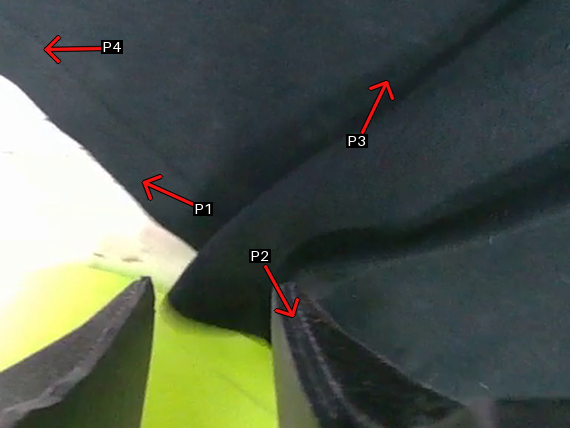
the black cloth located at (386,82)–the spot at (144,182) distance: 0.08 metres.
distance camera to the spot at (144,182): 0.17 metres.
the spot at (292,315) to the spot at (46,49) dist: 0.10 metres.
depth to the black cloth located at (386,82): 0.14 metres.
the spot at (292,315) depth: 0.12 metres.
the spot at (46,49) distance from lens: 0.15 metres.
